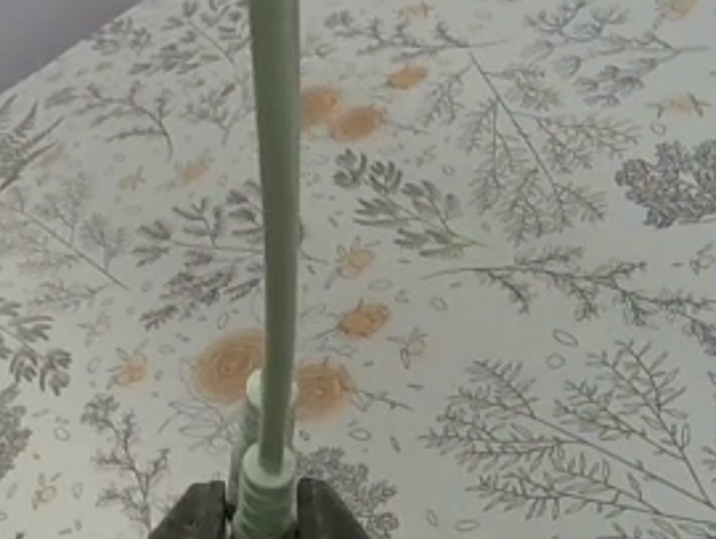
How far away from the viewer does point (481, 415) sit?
1.212 ft

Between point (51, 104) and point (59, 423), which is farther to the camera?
point (51, 104)

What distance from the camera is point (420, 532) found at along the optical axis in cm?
34.0

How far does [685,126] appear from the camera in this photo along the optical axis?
451 millimetres

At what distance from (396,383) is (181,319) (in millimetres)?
119

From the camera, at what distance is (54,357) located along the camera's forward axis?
47.3 centimetres

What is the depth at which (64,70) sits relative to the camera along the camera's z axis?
70.2 cm

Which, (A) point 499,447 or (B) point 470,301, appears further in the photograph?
(B) point 470,301

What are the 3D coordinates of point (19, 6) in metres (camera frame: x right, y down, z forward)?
(-0.238, -0.184, 0.733)

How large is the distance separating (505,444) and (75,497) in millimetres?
171

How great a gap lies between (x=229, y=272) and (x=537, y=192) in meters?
0.14

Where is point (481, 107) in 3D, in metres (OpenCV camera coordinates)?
(0.057, -0.075, 0.509)

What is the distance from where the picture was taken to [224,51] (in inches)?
25.26

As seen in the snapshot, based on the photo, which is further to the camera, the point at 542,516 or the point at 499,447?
the point at 499,447

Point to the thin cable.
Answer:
[269,70]

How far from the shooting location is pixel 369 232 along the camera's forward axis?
1.529 feet

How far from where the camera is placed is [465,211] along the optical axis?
17.92 inches

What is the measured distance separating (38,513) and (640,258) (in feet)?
0.83

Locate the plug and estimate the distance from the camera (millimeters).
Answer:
(261, 495), 122 millimeters
